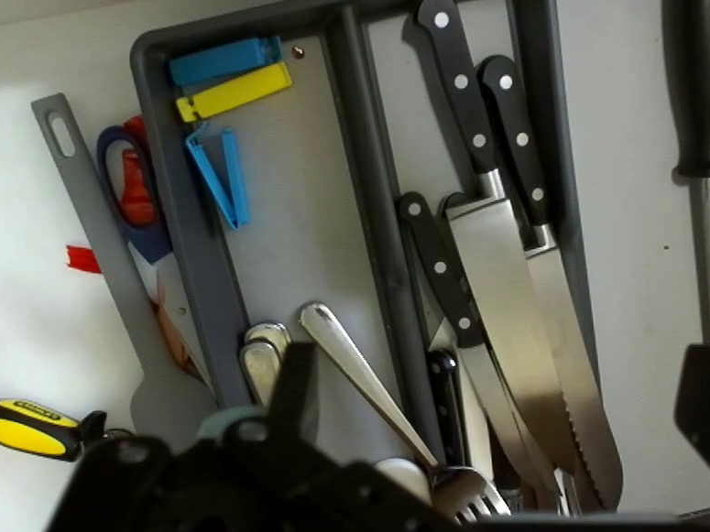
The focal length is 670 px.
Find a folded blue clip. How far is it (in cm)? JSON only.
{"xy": [218, 63], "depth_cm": 35.6}
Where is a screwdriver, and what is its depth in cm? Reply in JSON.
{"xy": [19, 420], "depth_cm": 41.3}
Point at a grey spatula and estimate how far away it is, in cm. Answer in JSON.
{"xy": [97, 210], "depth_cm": 39.0}
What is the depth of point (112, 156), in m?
0.39
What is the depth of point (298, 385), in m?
0.13
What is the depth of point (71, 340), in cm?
42.5
